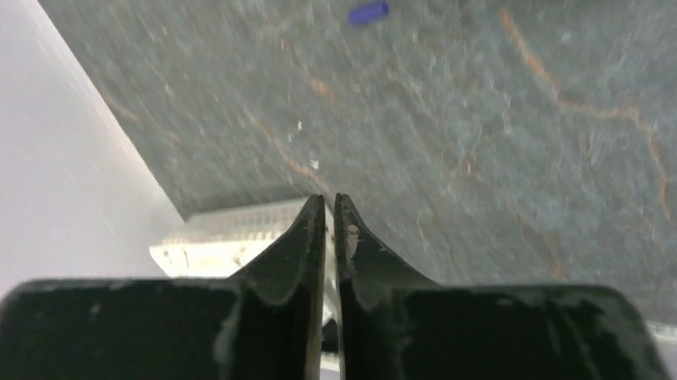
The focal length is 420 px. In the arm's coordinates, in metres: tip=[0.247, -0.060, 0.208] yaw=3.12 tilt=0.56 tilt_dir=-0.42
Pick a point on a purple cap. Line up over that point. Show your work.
Purple cap: pixel (366, 13)
Where the gripper would land: (476, 20)
Error right in the picture ≈ -0.079 m
Error up in the picture ≈ -0.007 m
Picture right, in the arm's axes = (cos(yaw), sin(yaw)) = (cos(3.12), sin(3.12)) = (-1.000, 0.022)
Picture up, in the arm's axes = (-sin(yaw), cos(yaw)) = (-0.022, -1.000)
Move = error right * picture right + error up * picture up = -0.079 * (-1.000, 0.022) + (-0.007) * (-0.022, -1.000) = (0.079, 0.005) m
New position = tip + move = (0.247, -0.060) + (0.079, 0.005) = (0.326, -0.055) m
Length of the move = sqrt(0.079^2 + 0.005^2) = 0.079 m
Already lined up (within 0.02 m)? 0.079 >= 0.02, so no
